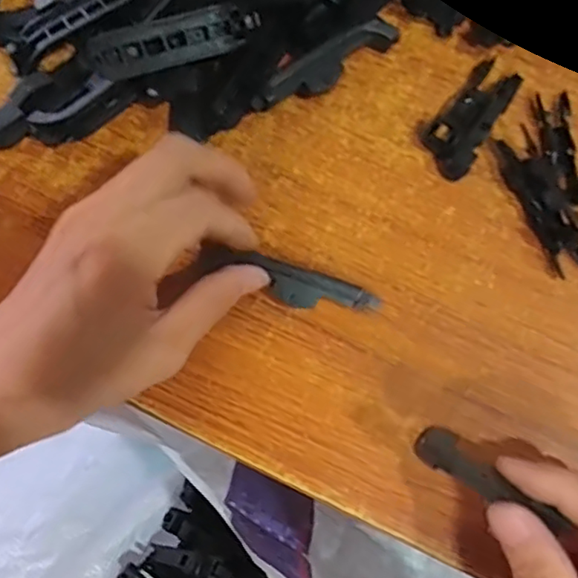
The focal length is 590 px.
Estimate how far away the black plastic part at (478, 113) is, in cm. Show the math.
Endpoints: (514, 73), (445, 179)
True size ≈ 5.8 cm
Apparent size = √((514 - 445)² + (179 - 73)²) = 126 px
Distance from the camera = focal length · true size / apparent size = 590 · 5.8 / 126 = 27.2 cm
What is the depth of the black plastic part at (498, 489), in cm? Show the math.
Endpoints: (418, 435), (577, 530)
True size ≈ 6.5 cm
Apparent size = √((577 - 418)² + (530 - 435)²) = 185 px
Distance from the camera = focal length · true size / apparent size = 590 · 6.5 / 185 = 20.7 cm
